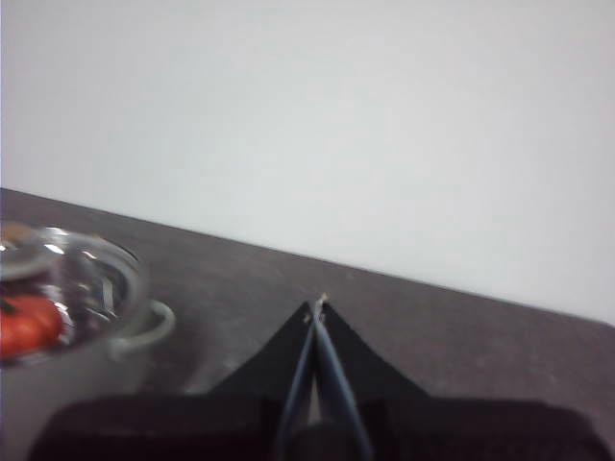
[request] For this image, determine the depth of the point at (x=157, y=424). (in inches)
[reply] About 2.1in.
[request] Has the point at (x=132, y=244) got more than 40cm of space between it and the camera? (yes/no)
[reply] Yes.
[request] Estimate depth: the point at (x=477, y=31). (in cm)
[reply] About 64.7cm.
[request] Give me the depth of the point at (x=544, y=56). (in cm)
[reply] About 64.0cm.
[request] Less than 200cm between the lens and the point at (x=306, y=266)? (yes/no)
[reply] Yes.
